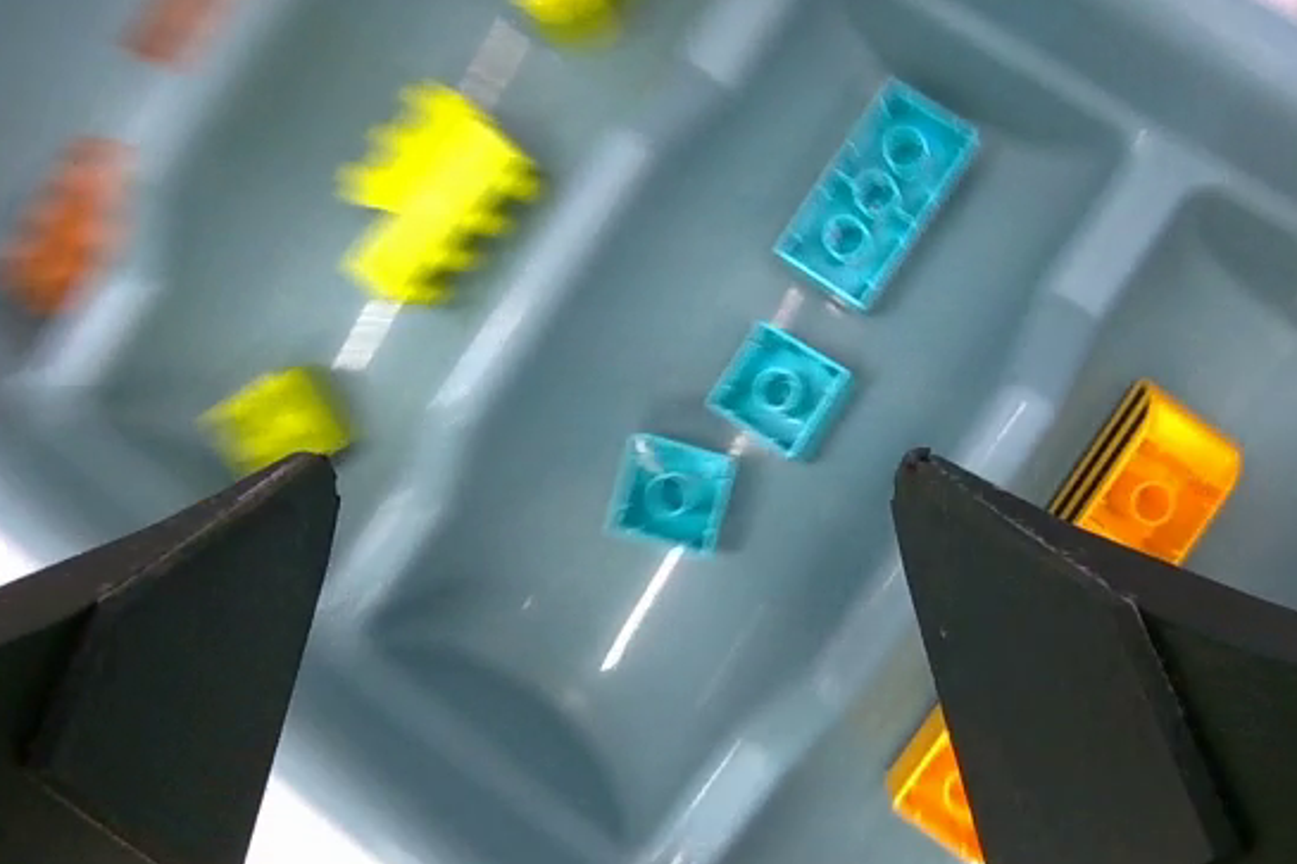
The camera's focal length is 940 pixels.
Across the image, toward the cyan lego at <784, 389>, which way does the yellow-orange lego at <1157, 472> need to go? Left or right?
left
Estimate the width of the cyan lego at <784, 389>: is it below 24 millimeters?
no
